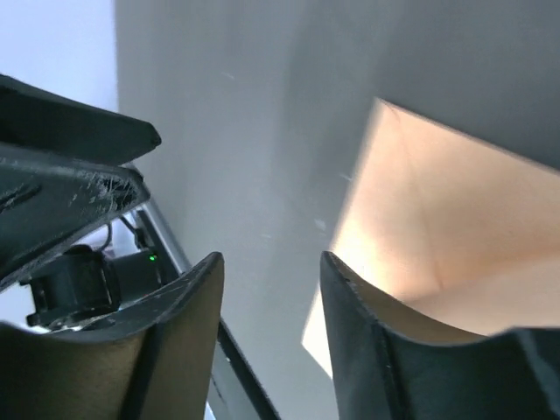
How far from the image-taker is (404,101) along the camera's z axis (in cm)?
14.6

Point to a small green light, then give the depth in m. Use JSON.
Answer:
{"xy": [153, 256], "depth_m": 0.461}

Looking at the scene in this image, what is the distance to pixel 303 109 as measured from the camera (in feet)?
0.647

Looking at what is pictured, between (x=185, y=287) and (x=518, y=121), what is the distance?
0.121 metres

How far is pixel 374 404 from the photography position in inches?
2.76

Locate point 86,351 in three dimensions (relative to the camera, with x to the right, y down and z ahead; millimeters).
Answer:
(-24, 17, 42)

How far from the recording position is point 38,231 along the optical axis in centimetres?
12.4

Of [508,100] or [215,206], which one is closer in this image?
[508,100]

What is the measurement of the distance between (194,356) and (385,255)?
0.109 metres

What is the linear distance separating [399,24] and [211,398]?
1.486 ft

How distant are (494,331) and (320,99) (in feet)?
0.443

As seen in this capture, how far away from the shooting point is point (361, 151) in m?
0.170

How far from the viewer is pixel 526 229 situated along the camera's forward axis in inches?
4.67

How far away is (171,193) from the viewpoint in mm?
406

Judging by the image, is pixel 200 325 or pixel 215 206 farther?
pixel 215 206

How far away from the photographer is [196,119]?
12.32 inches

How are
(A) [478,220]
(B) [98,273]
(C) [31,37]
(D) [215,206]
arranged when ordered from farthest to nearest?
(C) [31,37], (B) [98,273], (D) [215,206], (A) [478,220]

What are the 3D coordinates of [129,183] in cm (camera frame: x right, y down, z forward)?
(-5.7, -1.1, 12.8)
